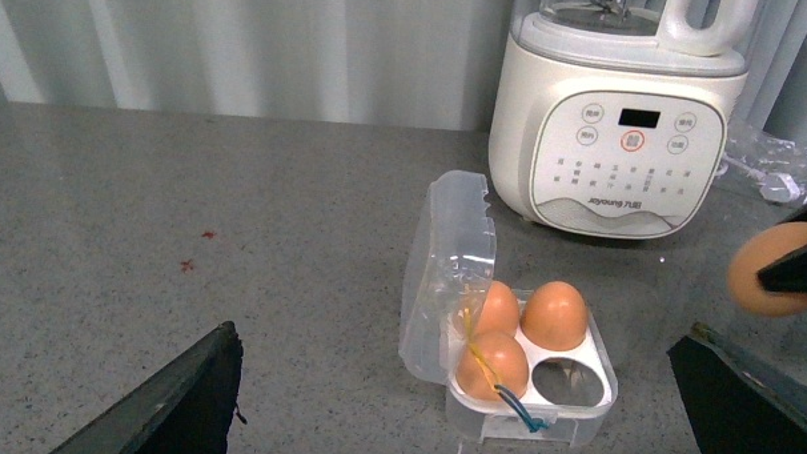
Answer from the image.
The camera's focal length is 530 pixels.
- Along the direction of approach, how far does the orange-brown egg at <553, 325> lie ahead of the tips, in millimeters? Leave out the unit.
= 176
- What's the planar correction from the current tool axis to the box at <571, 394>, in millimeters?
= right 87; down 170
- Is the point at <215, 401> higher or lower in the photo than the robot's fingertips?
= lower
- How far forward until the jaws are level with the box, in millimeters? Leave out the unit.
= 144
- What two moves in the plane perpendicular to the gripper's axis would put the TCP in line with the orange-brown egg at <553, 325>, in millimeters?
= right 80; down 144
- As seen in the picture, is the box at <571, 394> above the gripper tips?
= no
